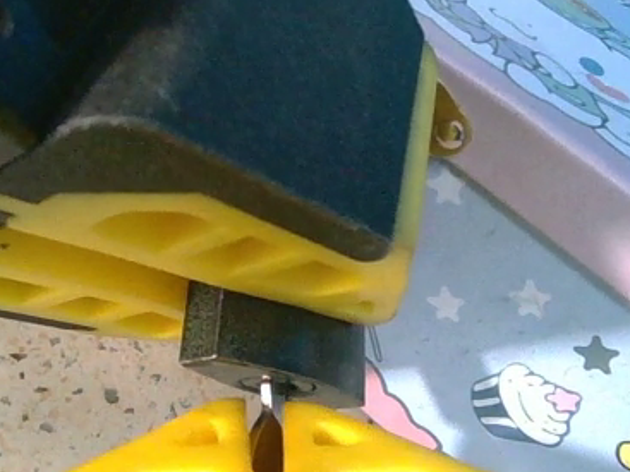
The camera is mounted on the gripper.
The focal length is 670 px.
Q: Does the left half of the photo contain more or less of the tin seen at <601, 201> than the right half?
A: less
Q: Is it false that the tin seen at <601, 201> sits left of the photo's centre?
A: yes
